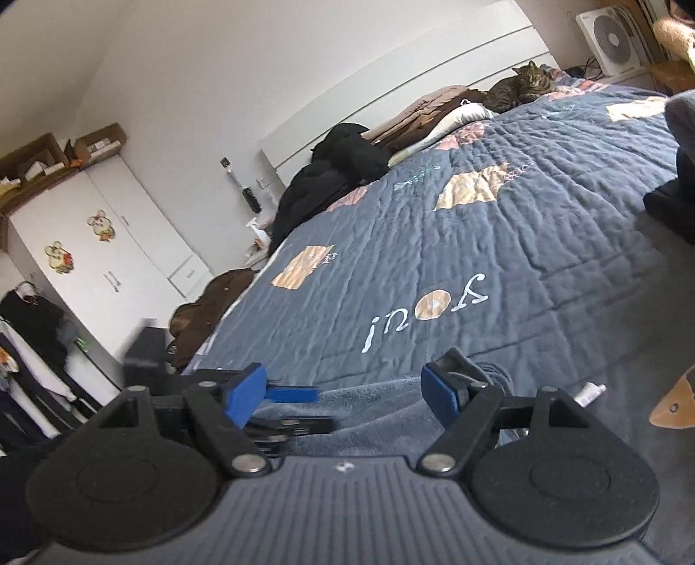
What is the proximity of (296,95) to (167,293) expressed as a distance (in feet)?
5.37

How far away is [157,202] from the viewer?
2270mm

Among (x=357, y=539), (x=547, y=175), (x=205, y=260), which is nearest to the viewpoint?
(x=357, y=539)

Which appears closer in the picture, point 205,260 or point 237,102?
point 237,102

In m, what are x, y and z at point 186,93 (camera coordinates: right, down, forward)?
(-1.069, -1.332, 1.680)

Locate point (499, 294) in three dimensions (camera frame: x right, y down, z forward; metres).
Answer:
(0.198, 0.004, 0.383)

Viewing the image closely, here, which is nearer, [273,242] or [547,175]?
[547,175]

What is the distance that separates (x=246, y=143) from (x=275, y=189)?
36.7 cm

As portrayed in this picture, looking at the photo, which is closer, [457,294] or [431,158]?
[457,294]

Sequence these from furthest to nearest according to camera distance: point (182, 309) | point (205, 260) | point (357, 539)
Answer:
point (205, 260), point (182, 309), point (357, 539)

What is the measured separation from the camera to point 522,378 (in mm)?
272

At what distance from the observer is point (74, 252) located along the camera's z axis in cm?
156.9

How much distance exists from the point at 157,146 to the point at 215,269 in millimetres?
1123

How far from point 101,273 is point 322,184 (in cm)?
160.3

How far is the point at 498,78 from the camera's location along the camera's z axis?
3.950 ft

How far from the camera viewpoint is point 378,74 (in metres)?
1.38

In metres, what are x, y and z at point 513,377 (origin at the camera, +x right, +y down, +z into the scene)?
(0.167, 0.085, 0.282)

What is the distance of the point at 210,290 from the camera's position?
143.1 centimetres

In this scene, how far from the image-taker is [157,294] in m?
2.07

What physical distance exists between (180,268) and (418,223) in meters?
2.15

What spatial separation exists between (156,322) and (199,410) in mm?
2313

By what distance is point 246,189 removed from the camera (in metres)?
2.01

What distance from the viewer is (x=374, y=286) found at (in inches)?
23.65
